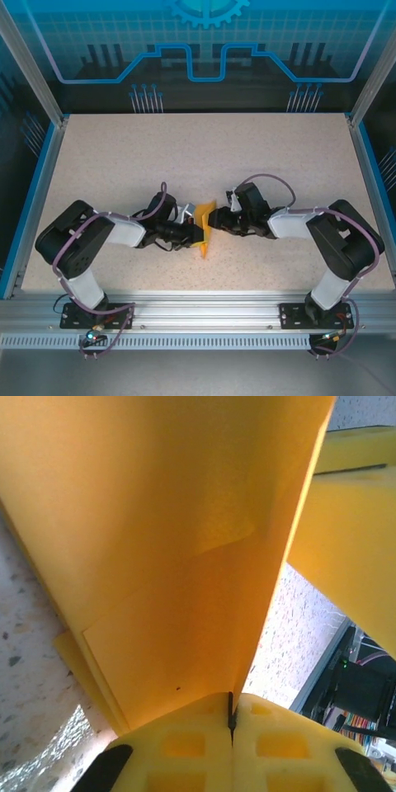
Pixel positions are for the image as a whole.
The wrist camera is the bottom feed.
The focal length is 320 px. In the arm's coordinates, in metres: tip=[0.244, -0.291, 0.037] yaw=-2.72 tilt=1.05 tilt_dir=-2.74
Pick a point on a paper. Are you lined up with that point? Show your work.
Paper: at (171, 561)
Going straight down, the gripper lands at: (199, 696)
Offset right in the picture ≈ -0.002 m
Offset up in the picture ≈ 0.045 m
Picture right, in the arm's axes = (cos(yaw), sin(yaw)) = (cos(-2.72), sin(-2.72)) = (-0.912, -0.409)
Picture up, in the arm's axes = (-sin(yaw), cos(yaw)) = (0.409, -0.912)
Move = offset right * picture right + offset up * picture up = -0.002 * (-0.912, -0.409) + 0.045 * (0.409, -0.912) = (0.020, -0.040) m
New position = tip + move = (0.244, -0.291) + (0.020, -0.040) = (0.264, -0.331) m
Distance to move = sqrt(0.020^2 + (-0.040)^2) = 0.045 m
Lined up (within 0.02 m)? 0.045 >= 0.02, so no
